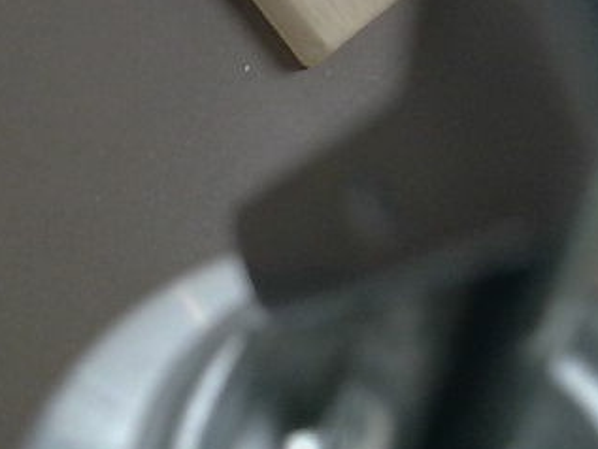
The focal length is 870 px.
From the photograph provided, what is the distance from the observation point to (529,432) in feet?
0.645

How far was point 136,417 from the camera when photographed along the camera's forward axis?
21.5 centimetres

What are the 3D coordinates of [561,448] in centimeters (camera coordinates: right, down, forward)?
(5.9, 5.0, 19.8)

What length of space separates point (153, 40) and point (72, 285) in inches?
3.41

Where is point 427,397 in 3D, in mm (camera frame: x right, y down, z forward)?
(23, 31, 158)

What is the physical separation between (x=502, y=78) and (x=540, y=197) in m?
0.016

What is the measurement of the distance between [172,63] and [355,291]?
161 mm

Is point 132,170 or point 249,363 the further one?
point 132,170

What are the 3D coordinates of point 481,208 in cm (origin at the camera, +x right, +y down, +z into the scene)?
(2.5, -0.2, 12.4)

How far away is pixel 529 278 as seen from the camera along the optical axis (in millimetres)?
137

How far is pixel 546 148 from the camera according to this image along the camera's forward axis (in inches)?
4.44

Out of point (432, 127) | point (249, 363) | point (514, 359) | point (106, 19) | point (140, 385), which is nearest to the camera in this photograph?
point (432, 127)

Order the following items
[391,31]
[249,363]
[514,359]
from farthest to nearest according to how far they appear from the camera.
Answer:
[391,31]
[249,363]
[514,359]

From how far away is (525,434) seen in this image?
0.195 metres

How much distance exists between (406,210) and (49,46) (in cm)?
17.7

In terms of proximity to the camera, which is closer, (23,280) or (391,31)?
(23,280)

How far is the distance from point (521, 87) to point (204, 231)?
0.599 ft

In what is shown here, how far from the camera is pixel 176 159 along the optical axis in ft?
0.933

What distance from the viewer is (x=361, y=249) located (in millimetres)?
148

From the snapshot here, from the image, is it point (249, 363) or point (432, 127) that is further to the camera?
point (249, 363)

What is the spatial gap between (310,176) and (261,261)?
0.087 feet

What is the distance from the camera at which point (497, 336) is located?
0.148m

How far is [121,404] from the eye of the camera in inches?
9.04
